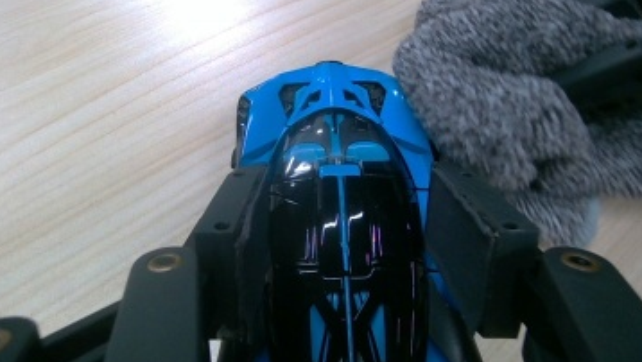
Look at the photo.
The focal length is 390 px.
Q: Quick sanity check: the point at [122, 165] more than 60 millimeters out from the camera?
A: Yes
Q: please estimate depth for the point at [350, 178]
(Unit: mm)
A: 87
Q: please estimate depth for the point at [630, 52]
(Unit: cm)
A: 11.2
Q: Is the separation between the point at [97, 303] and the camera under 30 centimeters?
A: Yes
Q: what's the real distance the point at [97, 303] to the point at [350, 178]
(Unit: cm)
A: 9.6
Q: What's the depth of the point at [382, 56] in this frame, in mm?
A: 179
